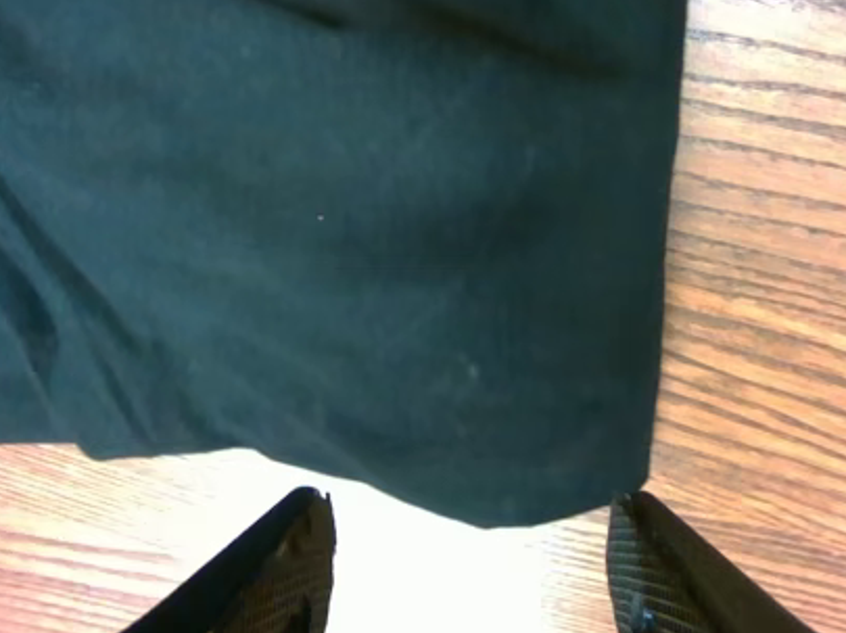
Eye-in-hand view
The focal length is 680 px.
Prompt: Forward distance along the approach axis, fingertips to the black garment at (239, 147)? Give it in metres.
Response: roughly 0.113 m

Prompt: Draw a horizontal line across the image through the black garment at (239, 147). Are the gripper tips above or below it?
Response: below

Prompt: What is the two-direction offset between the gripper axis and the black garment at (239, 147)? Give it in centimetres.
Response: 6.4 cm left, 2.6 cm up

